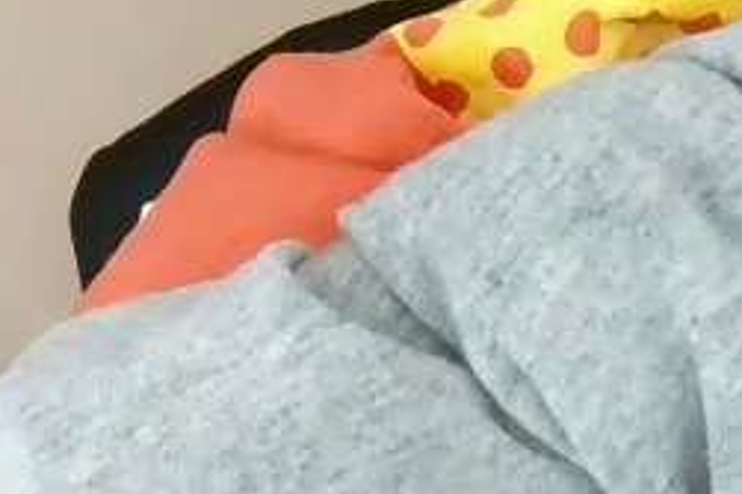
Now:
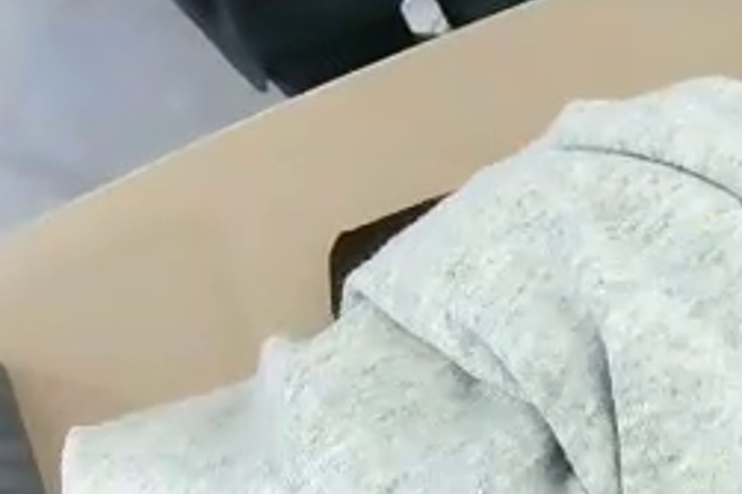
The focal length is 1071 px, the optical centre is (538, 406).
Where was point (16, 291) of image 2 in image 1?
out of view
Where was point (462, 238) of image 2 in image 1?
moved
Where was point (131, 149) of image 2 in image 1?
hidden
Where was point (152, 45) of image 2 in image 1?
out of view
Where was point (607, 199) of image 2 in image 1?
moved
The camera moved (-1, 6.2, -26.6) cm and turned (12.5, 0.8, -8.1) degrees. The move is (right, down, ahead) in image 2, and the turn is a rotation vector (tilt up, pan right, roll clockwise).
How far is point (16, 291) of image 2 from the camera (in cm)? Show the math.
Match in image 1: out of view, so can't triangulate
Depth by eye ≈ 55.8 cm
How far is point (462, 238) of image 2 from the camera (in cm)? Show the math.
Match in image 1: it moved, so can't triangulate
Depth by eye ≈ 13.9 cm
